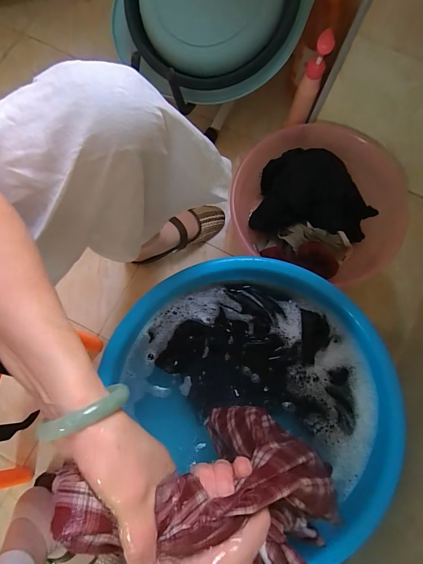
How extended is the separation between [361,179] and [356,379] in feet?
1.425

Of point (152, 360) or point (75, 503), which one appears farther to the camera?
point (152, 360)

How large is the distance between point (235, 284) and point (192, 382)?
19.3cm

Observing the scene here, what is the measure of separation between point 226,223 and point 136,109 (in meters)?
0.505

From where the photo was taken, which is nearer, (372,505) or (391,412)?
(372,505)

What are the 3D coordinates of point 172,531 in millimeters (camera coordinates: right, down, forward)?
(-28, 178, 225)

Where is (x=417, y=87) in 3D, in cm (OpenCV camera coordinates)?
(36.7, -34.7, 56.0)

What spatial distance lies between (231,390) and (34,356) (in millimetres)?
397

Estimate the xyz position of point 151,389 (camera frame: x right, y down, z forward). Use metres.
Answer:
(-0.105, 0.188, 0.548)

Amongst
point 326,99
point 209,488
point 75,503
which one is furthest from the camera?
point 326,99

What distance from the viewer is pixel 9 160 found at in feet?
0.849

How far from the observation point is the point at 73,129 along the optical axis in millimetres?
252

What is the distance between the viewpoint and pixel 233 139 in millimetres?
769

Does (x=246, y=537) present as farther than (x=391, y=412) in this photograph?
No

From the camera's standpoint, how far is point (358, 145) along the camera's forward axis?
67.8 centimetres

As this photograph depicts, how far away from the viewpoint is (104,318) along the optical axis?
0.710 m

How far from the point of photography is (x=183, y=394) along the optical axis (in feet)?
1.808

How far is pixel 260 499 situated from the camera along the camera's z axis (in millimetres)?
253

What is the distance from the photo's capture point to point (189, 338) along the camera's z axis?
567 millimetres

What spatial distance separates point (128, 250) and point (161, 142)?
133mm

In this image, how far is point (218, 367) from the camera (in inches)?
22.09

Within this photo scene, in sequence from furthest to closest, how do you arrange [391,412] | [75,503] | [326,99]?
[326,99] > [391,412] > [75,503]

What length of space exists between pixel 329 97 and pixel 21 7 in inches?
33.95
